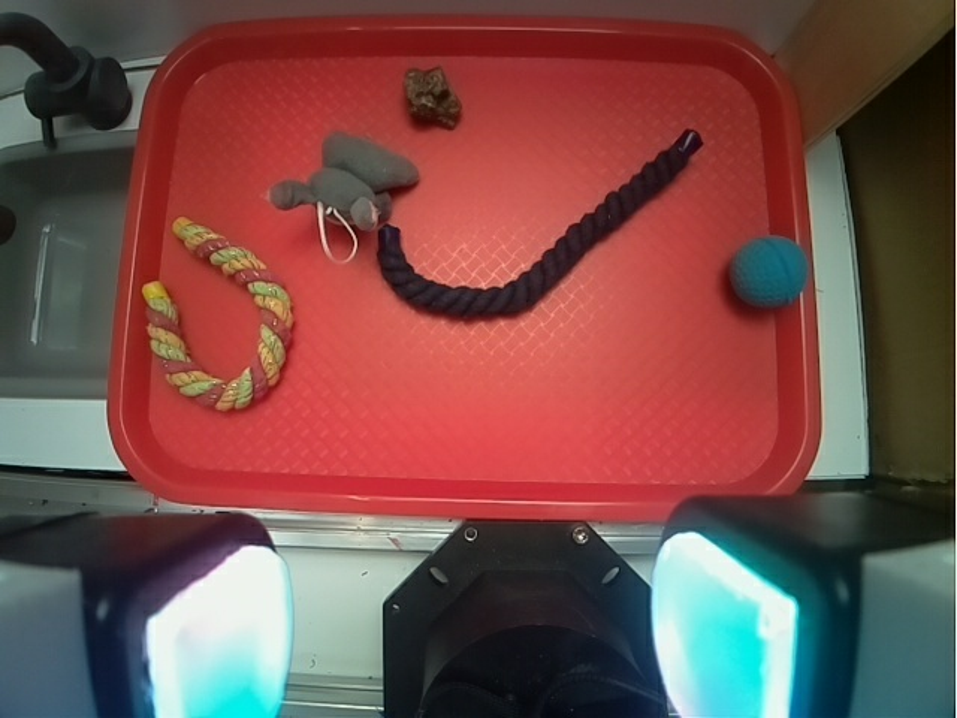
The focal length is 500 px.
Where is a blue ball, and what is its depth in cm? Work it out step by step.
Position in the image: (767, 272)
Endpoints: (730, 272), (808, 272)
Span in the image = 808 − 730 = 78 px
True span ≈ 4.0 cm
Distance = focal length × true span ÷ span in the image = 500 × 4.0 ÷ 78 = 25.6 cm
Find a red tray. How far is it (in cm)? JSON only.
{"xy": [462, 448], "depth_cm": 28.1}
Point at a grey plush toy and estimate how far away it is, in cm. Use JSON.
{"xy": [349, 177], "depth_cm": 26.4}
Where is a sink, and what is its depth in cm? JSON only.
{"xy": [53, 299], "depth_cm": 29.7}
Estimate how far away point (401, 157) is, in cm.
28.6
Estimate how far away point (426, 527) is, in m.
0.280
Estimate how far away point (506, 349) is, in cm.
28.6
